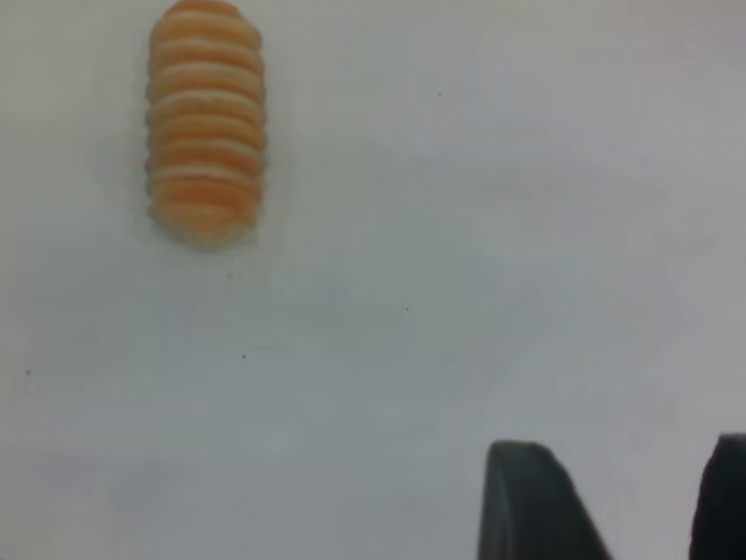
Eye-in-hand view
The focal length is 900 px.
- Would you say the bread at (205,68) is wider than 10 cm?
- no
- What is the distance between the camera and the bread at (205,68)?
- 47.2 cm
